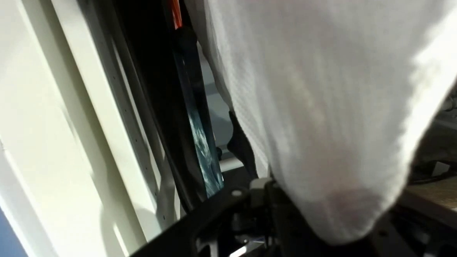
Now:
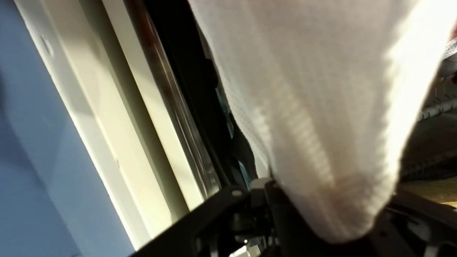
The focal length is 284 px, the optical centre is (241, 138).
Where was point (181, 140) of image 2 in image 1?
[125, 121]
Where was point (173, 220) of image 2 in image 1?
[106, 214]
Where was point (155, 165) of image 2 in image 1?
[89, 148]
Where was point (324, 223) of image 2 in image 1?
on the gripper
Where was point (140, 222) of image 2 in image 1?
[37, 222]
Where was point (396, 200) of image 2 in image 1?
on the gripper
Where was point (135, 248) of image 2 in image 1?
[30, 254]
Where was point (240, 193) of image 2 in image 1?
on the gripper
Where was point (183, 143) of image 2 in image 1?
[128, 125]
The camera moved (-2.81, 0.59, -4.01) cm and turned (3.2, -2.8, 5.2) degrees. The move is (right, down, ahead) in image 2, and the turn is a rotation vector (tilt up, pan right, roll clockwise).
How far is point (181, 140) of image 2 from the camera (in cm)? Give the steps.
Match in image 1: (125, 121)
Lens distortion: small
With the camera's turn undone = (125, 121) rotated by (-3.2, 2.8, -5.2) degrees = (141, 147)
Shift in x = 141 - 181 = -40 px
Pixels from centre = 141 - 241 = -100 px
Depth = (focal length × move right - pixels from centre × move ahead) / shift = (284 × (-2.81) - (-100) × (-4.01)) / (-40) = (-798.04 - 401) / (-40) = -1199.04 / (-40) = 30.0 cm
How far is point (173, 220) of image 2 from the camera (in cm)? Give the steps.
Match in image 1: (106, 214)
Lens distortion: small
With the camera's turn undone = (106, 214) rotated by (-3.2, 2.8, -5.2) degrees = (128, 241)
Shift in x = 128 - 173 = -45 px
Pixels from centre = 128 - 241 = -113 px
Depth = (focal length × move right - pixels from centre × move ahead) / shift = (284 × (-2.81) - (-113) × (-4.01)) / (-45) = (-798.04 - 453.13) / (-45) = -1251.17 / (-45) = 27.8 cm
